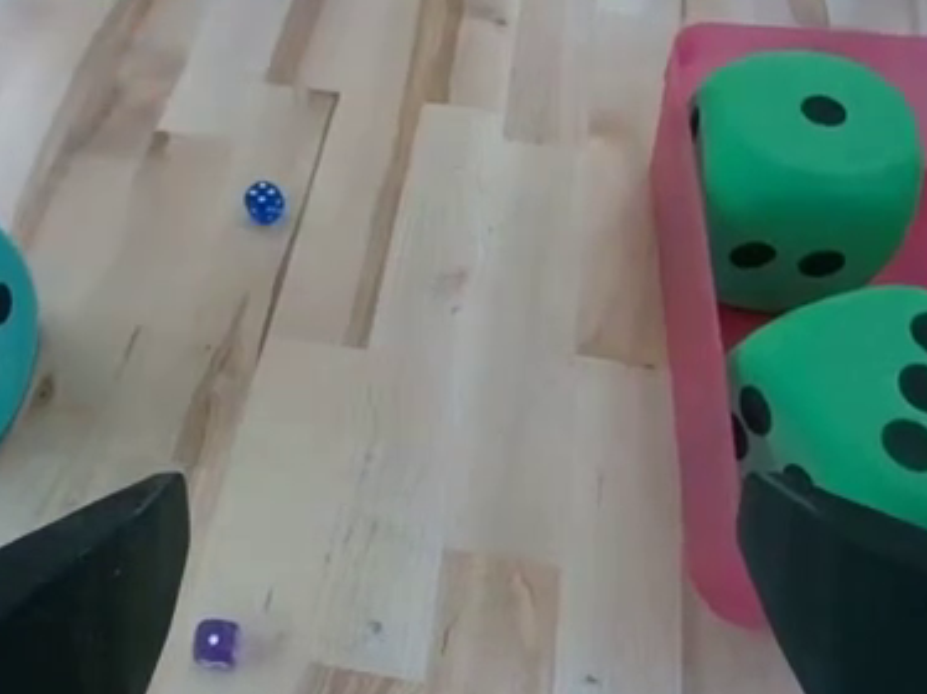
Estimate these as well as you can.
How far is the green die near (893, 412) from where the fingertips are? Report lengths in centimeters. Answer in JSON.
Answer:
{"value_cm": 18.5}
